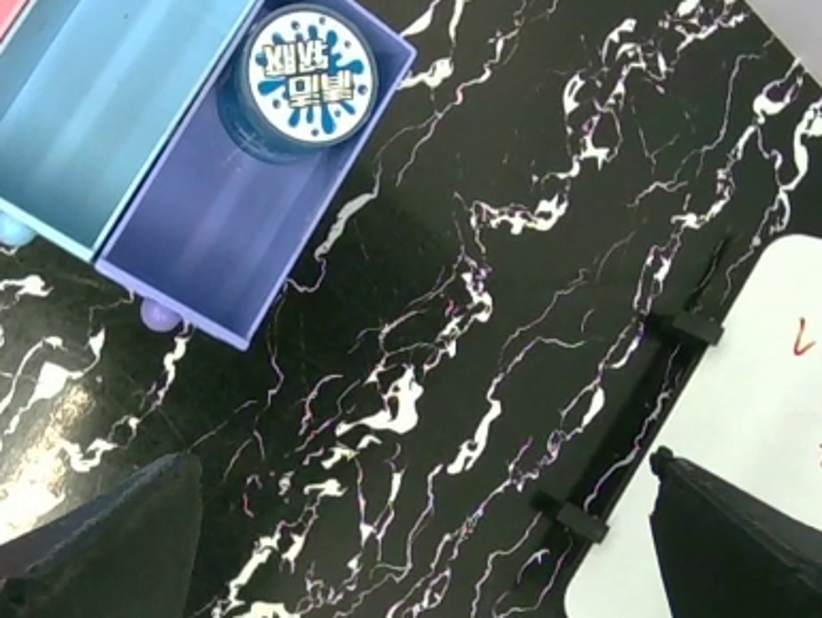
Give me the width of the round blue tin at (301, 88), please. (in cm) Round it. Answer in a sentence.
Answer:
The round blue tin at (301, 88) is roughly 6 cm across.
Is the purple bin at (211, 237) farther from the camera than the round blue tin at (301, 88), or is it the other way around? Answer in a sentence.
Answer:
Of the purple bin at (211, 237) and the round blue tin at (301, 88), the camera is farther from the purple bin.
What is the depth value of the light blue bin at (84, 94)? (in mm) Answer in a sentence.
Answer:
In this image, the depth of the light blue bin at (84, 94) is roughly 411 mm.
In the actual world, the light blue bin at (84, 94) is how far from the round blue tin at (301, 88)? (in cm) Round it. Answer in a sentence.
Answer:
The segment joining the light blue bin at (84, 94) and the round blue tin at (301, 88) has a length of 12 cm.
